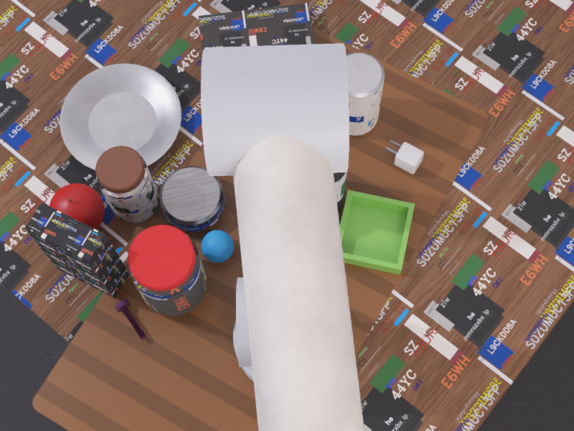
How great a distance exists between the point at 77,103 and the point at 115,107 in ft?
0.177

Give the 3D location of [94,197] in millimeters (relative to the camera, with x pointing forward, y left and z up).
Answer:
(1261, 252, 24)

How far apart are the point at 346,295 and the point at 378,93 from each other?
527 mm

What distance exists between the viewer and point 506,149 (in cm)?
133.2

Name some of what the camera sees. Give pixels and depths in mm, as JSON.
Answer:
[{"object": "can", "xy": [364, 91], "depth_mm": 1230}, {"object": "jar", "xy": [127, 184], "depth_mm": 1195}]

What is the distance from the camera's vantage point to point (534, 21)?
1.402 m

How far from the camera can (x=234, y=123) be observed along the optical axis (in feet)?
2.487

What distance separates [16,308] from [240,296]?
1022 mm

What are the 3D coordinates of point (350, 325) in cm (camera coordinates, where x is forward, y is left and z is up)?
(76.7, -5.1, -8.7)

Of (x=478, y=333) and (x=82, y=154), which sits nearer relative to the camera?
(x=478, y=333)

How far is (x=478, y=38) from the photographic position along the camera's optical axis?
4.572 feet

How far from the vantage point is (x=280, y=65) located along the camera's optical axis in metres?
0.765

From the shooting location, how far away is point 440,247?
4.213 feet

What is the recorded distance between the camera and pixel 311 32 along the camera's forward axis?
1371 millimetres

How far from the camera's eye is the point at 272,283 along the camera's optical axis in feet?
2.441

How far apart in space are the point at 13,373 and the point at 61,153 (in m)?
0.761

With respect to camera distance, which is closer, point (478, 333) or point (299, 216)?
point (299, 216)

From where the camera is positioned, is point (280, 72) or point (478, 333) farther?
point (478, 333)
